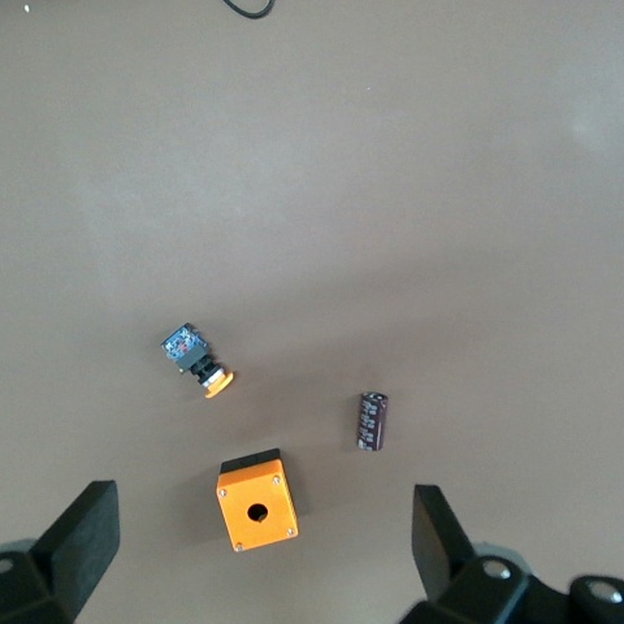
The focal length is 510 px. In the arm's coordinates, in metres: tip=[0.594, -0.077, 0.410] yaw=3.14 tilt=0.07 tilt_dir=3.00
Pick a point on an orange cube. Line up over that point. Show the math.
Orange cube: pixel (258, 501)
Where the gripper would land: (266, 321)
Offset right in the image: about -0.015 m
Offset up in the image: about -0.188 m
Image right, in the arm's axes = (cos(yaw), sin(yaw)) = (cos(3.14), sin(3.14)) = (-1.000, 0.002)
Image up, in the arm's axes = (-sin(yaw), cos(yaw)) = (-0.002, -1.000)
Move = offset right * image right + offset up * image up = -0.015 * (-1.000, 0.002) + (-0.188) * (-0.002, -1.000) = (0.015, 0.188) m
Target = tip + move = (0.594, -0.077) + (0.015, 0.188) = (0.609, 0.111) m
Distance to move = sqrt(0.015^2 + 0.188^2) = 0.189 m
Lined up already (within 0.02 m)? 0.189 >= 0.02, so no
